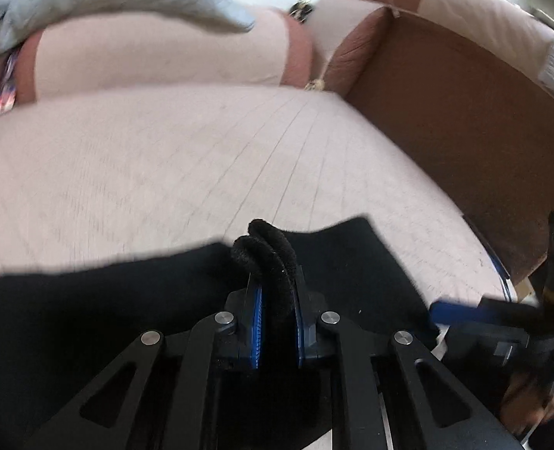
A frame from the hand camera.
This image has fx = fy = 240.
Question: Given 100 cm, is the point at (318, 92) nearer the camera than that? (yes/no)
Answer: Yes.

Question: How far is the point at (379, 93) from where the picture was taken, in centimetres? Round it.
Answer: Approx. 56 cm.

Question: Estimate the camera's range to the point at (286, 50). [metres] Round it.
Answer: Approx. 0.48 m.

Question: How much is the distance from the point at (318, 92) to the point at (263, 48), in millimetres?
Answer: Approx. 211 mm.

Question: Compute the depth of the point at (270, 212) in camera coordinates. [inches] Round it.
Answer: Approx. 9 in.

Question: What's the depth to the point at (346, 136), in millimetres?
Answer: Approx. 413 mm.

